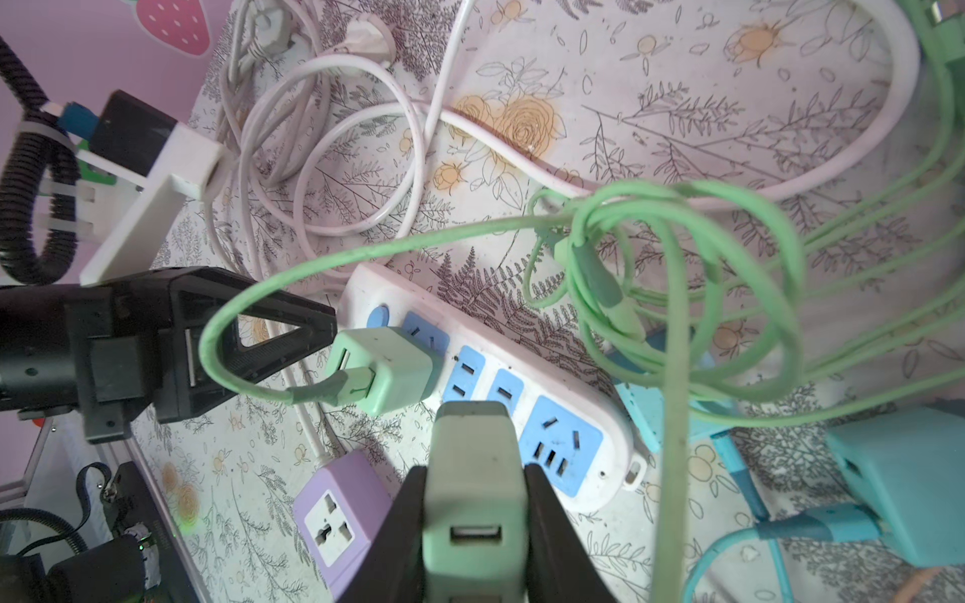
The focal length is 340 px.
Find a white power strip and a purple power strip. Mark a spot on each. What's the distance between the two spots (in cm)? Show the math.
White power strip: pixel (380, 298), depth ≈ 21.2 cm
Purple power strip: pixel (347, 478), depth ≈ 22.7 cm
Offset across the image ≈ 11.6 cm
Depth offset = 22.7 - 21.2 = 1.5 cm
Total distance = √(offset across the image² + depth offset²) = √(11.6² + 1.5²) = 11.7 cm
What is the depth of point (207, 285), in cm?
16.4
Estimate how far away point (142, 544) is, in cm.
34.0
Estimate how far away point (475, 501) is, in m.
0.075
